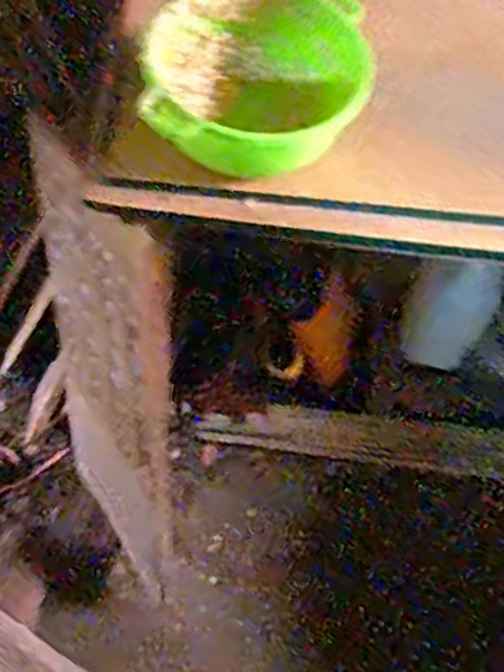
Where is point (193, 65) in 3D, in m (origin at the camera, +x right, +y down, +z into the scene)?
(-0.061, -0.282, 0.733)

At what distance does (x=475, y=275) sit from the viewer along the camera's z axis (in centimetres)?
127.6

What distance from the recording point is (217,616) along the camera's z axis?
1307 millimetres

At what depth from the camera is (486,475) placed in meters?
1.310

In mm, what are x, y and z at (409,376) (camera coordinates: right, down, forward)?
(288, 72, 1343)

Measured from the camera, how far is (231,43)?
2.413 ft

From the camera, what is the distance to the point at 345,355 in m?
1.332

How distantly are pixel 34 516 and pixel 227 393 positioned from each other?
17.37 inches

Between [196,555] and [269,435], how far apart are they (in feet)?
0.823

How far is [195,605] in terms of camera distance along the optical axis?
128.9cm

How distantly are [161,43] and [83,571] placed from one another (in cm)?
98.4

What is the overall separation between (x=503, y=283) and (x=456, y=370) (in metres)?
0.173

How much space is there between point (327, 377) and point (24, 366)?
64.8cm

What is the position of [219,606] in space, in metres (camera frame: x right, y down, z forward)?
(-0.060, 0.481, 1.312)

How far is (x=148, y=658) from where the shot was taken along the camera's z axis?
124.8cm

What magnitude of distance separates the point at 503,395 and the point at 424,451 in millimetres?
172

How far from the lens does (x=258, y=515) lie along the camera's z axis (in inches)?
52.54

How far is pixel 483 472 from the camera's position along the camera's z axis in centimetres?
130.9
